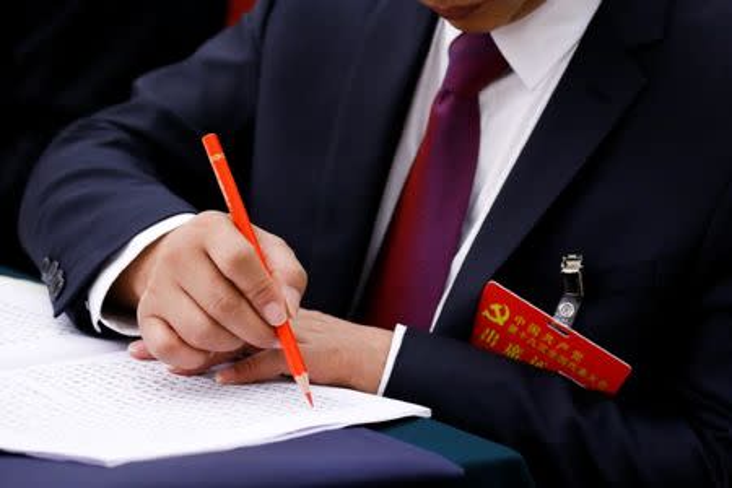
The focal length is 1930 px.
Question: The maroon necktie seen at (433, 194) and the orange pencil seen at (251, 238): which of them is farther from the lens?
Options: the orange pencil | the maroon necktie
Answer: the maroon necktie

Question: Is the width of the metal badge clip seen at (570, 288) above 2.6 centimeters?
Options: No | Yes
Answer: No

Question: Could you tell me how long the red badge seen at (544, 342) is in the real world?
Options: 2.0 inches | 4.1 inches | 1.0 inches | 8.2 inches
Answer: 4.1 inches

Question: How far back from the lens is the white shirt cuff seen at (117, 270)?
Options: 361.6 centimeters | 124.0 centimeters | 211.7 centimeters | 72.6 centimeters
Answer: 124.0 centimeters

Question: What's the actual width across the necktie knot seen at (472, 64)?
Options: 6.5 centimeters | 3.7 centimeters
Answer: 3.7 centimeters

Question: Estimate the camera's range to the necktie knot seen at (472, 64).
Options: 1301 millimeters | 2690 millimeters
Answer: 1301 millimeters

